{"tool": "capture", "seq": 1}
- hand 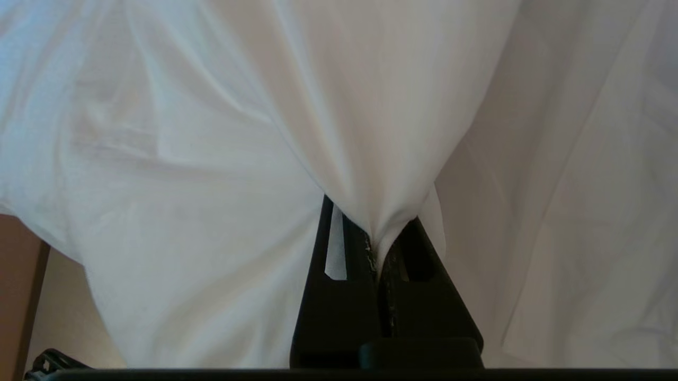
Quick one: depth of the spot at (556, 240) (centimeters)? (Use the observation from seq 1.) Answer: Around 18.9 centimetres.
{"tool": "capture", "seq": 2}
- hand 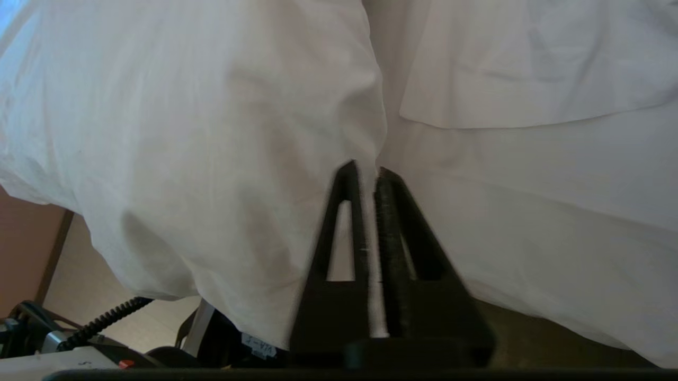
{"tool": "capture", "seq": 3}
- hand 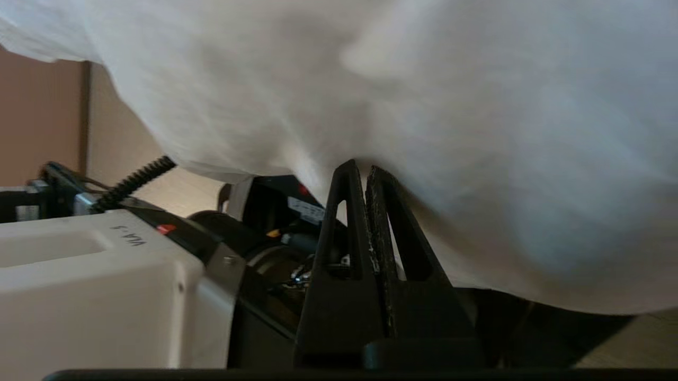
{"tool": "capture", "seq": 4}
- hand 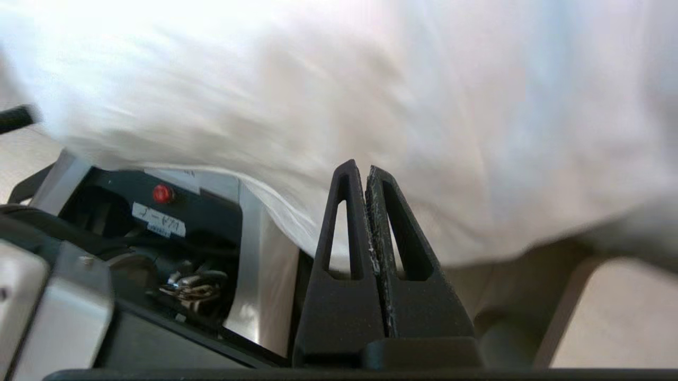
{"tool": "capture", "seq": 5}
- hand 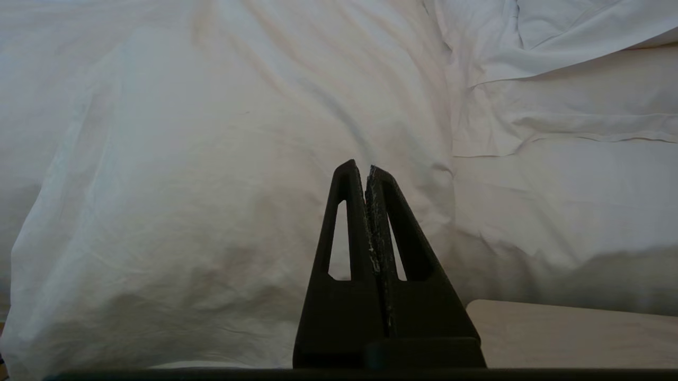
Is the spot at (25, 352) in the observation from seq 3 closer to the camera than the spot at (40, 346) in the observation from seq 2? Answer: Yes.
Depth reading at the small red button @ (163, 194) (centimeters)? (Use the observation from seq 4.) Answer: Around 54.5 centimetres.
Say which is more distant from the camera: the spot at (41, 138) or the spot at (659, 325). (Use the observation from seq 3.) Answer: The spot at (41, 138).
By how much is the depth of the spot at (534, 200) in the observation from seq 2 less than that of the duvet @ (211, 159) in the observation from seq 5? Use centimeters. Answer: 9.8 centimetres.
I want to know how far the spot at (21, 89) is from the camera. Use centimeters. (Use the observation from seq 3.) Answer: Around 160.6 centimetres.
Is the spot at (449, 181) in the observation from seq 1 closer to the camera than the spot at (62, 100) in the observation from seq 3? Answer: Yes.
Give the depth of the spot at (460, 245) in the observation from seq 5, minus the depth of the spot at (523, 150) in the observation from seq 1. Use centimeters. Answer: 15.9 centimetres.
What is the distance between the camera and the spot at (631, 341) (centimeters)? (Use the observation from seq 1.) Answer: Around 17.8 centimetres.
